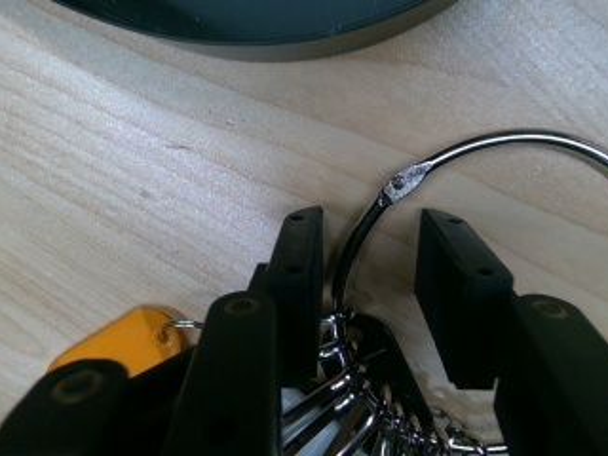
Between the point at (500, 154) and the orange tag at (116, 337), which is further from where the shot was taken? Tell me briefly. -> the orange tag at (116, 337)
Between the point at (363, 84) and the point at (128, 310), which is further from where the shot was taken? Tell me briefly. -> the point at (128, 310)
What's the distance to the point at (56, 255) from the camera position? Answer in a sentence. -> It's about 120 millimetres away.
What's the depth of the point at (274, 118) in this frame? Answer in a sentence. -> I'd estimate 102 millimetres.
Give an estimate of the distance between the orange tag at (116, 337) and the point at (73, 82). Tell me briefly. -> Best guess: 68 millimetres.
